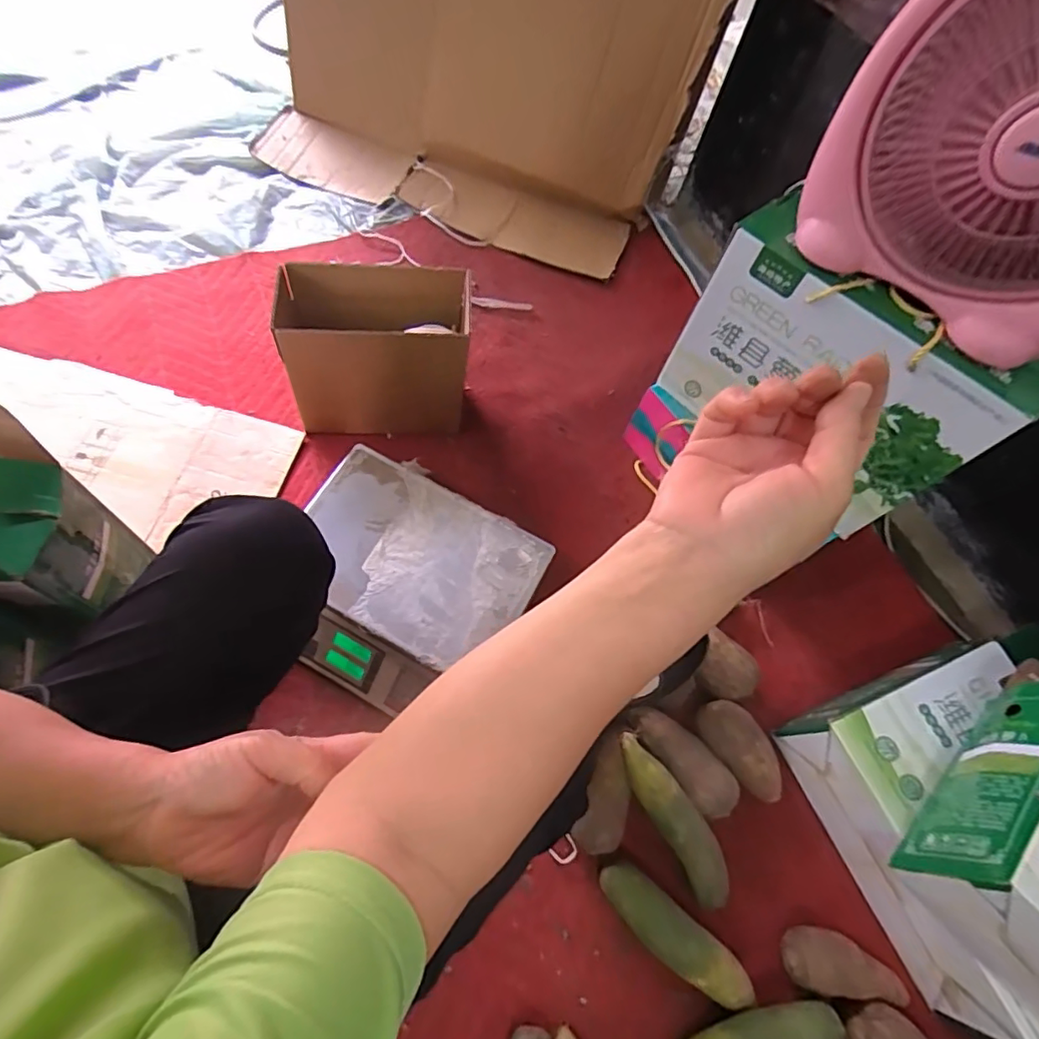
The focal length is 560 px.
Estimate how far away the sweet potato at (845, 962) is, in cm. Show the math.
Edges: (780, 947), (907, 991)
Real span ~ 15.9 cm
Apparent span = sqrt((907 - 780)**2 + (991 - 947)**2) = 134 px
Depth = focal length * real span / apparent span = 560 * 15.9 / 134 = 66.4 cm
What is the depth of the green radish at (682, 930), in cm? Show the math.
Edges: (601, 870), (752, 1006)
Real span ~ 24.1 cm
Apparent span = sqrt((752 - 601)**2 + (1006 - 870)**2) = 203 px
Depth = focal length * real span / apparent span = 560 * 24.1 / 203 = 66.5 cm
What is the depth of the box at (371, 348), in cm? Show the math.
Edges: (274, 343), (469, 343)
Real span ~ 30.9 cm
Apparent span = 469 - 274 = 195 px
Depth = focal length * real span / apparent span = 560 * 30.9 / 195 = 88.7 cm
